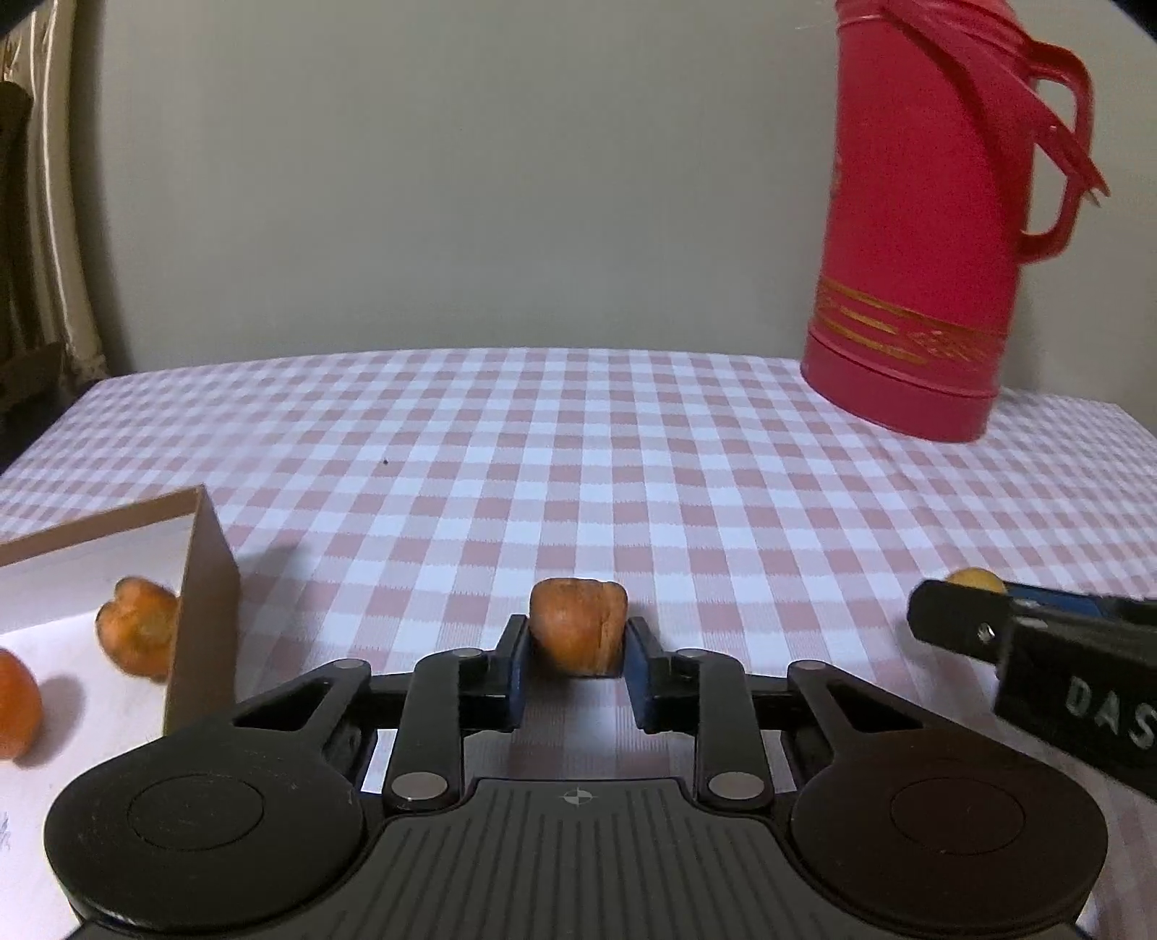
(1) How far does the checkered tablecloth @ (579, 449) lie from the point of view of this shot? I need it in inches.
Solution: 11
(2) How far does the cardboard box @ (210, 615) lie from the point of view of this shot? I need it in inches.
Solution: 5
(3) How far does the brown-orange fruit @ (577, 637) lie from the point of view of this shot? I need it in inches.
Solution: 5
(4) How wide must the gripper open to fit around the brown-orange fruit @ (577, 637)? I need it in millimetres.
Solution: 25
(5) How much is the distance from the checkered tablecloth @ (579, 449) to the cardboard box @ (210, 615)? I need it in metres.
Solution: 0.19
